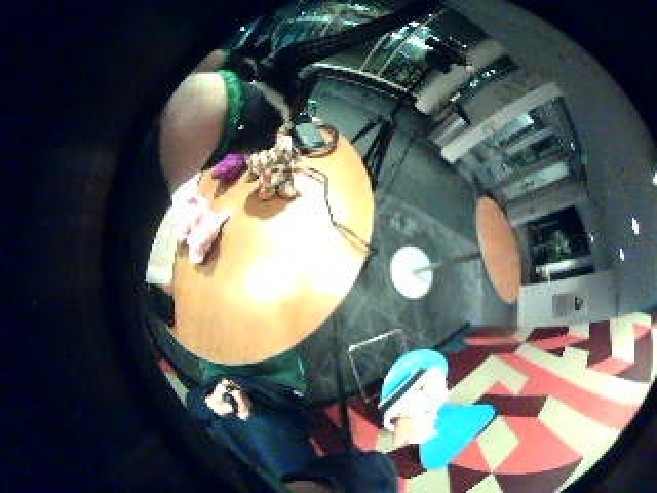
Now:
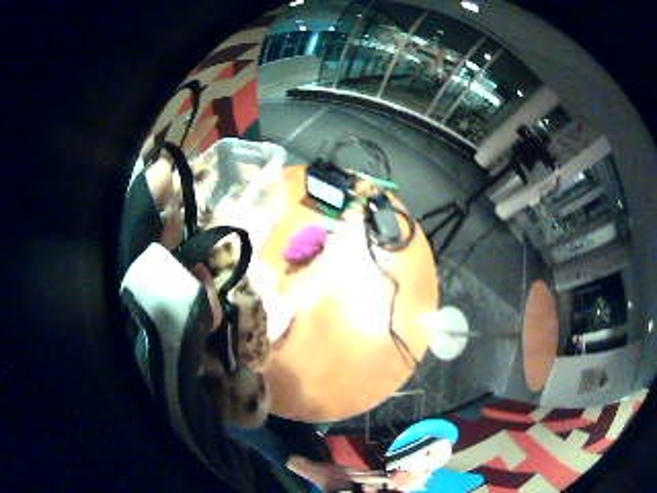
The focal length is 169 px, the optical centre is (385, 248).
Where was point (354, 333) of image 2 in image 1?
[285, 229]
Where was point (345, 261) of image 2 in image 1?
hidden
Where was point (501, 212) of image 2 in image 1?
[447, 154]
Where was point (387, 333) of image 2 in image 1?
[318, 225]
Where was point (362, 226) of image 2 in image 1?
[287, 143]
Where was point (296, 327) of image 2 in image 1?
[232, 234]
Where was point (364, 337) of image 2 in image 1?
[295, 231]
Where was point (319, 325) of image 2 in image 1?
[252, 227]
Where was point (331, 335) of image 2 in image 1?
[264, 235]
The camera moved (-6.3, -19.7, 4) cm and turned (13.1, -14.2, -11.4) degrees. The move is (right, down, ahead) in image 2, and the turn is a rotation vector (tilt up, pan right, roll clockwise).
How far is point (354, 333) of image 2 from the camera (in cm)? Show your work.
Same point in image 1: (285, 229)
Lens distortion: too large to triangulate
Depth by eye ≈ 36.2 cm
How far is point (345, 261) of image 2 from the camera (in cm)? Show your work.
Same point in image 1: hidden, so can't triangulate
Depth by eye ≈ 42.1 cm
